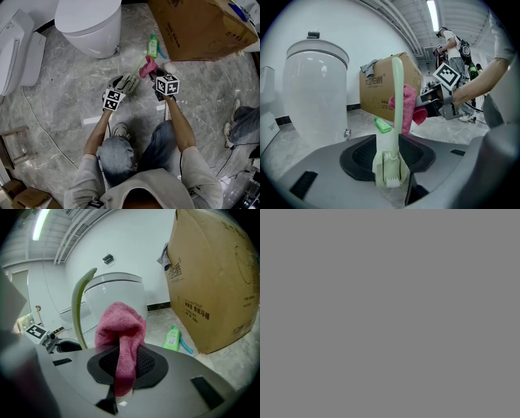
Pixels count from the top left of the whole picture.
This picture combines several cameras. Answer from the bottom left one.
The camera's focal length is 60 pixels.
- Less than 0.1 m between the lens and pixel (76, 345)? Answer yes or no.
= no
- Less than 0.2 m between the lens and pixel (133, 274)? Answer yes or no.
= no
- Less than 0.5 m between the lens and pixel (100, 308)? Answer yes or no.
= yes
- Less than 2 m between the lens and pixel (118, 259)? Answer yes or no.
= yes
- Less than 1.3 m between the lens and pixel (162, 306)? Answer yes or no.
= yes
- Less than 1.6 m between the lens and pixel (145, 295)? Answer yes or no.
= yes
